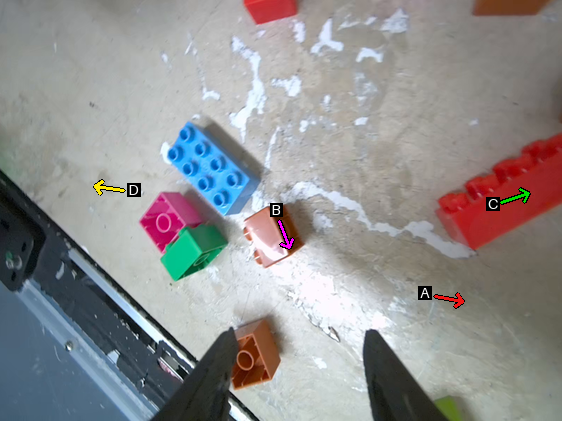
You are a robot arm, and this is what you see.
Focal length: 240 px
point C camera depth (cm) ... 10
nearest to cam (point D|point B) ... point B
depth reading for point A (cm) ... 14
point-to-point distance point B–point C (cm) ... 12
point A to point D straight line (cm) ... 31
